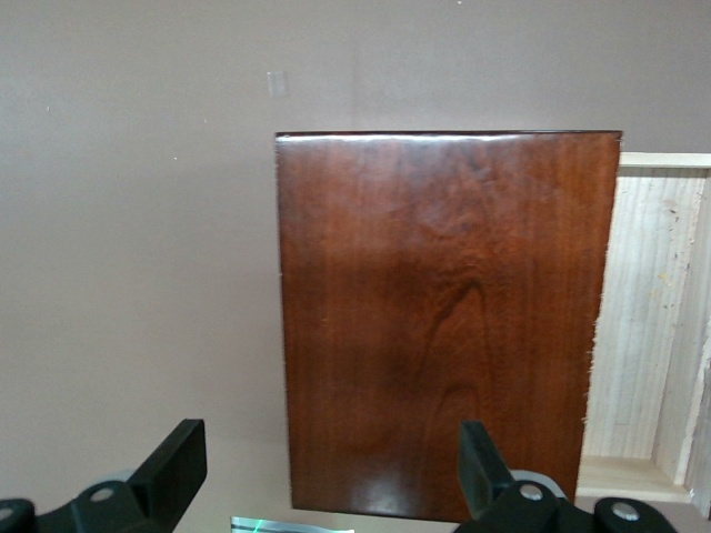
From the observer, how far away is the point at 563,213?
32.1cm

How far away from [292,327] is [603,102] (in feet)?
1.415

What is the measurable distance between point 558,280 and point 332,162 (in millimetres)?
197

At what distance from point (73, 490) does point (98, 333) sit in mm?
291

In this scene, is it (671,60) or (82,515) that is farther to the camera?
(671,60)

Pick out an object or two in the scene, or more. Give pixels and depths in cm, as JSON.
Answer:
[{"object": "dark wooden box", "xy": [446, 321], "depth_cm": 35.0}, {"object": "drawer", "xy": [651, 321], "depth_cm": 42.1}]

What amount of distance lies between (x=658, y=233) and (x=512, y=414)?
0.729ft

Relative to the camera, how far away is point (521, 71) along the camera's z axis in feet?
1.614

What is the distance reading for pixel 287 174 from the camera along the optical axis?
34.0 cm

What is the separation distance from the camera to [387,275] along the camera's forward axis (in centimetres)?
34.8

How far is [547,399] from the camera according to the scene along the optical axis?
13.97 inches

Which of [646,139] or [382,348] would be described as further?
[646,139]

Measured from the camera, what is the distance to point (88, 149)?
0.574 meters

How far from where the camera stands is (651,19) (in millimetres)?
466

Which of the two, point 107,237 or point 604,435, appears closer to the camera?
point 604,435

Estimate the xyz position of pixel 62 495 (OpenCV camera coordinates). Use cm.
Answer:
(-49.3, 37.4, 71.1)

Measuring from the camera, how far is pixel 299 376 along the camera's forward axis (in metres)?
0.377

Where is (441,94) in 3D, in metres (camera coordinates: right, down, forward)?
(0.098, -0.209, 0.508)
